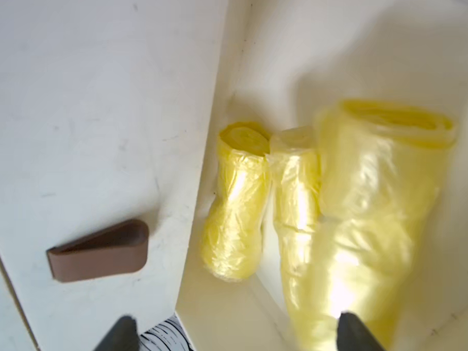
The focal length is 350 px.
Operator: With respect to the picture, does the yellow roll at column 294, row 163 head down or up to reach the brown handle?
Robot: down
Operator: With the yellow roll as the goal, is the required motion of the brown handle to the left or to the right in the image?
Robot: right
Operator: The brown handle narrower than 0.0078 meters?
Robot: no
